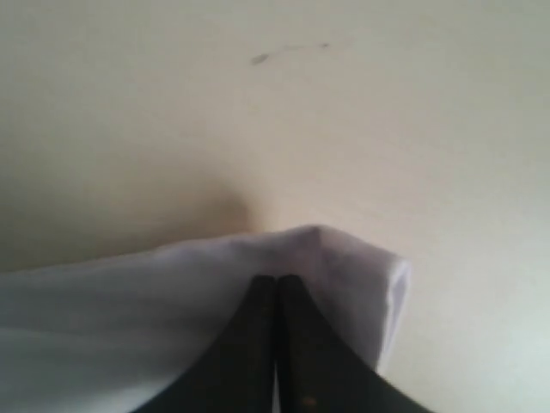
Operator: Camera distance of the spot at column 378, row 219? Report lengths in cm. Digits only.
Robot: 13.7
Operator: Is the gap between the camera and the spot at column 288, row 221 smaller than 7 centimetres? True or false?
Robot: false
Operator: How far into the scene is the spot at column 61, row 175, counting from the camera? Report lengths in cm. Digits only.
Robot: 11.3
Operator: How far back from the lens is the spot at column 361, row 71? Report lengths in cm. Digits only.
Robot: 12.6
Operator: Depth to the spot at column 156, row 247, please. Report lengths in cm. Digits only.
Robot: 12.2
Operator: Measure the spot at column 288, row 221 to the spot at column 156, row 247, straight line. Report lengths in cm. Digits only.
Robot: 3.9
